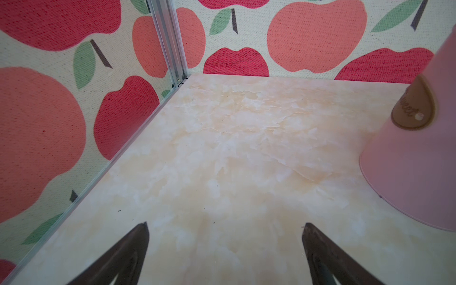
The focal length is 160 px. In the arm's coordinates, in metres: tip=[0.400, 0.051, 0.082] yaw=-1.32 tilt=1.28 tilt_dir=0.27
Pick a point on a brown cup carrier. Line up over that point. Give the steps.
Brown cup carrier: at (414, 112)
Spot straight below the gripper: (230, 262)
Offset right in the image ≈ 0.164 m
Offset up in the image ≈ 0.077 m
Image right, in the arm's axes = (cos(yaw), sin(yaw)) = (cos(-1.32), sin(-1.32)) = (0.248, -0.969)
Image up, in the arm's axes = (-sin(yaw), cos(yaw)) = (0.969, 0.248)
Move = offset right × image right + offset up × image up = 0.164 × (0.248, -0.969) + 0.077 × (0.969, 0.248) = (0.115, -0.140) m
New position = tip + move = (0.400, 0.051) + (0.115, -0.140) = (0.515, -0.089) m
Distance to move = √(0.115² + (-0.140)²) = 0.181 m
Lined up to begin with (within 0.02 m)? 0.181 ≥ 0.02, so no
